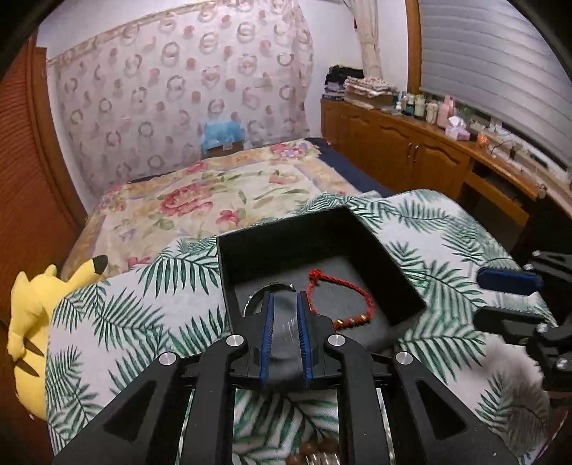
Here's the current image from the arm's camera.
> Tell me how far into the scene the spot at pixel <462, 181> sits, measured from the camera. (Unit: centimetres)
The spot at pixel <462, 181> sits about 86.7 centimetres away.
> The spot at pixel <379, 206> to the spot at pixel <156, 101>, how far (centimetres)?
roughly 188.7 centimetres
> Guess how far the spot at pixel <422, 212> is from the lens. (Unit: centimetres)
Roughly 29.1 centimetres from the viewpoint.
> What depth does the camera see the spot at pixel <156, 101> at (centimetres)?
Estimated at 127.7 centimetres.
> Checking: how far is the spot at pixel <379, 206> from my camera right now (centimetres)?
I'd say 30.2 centimetres.
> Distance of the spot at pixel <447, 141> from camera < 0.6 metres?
nope
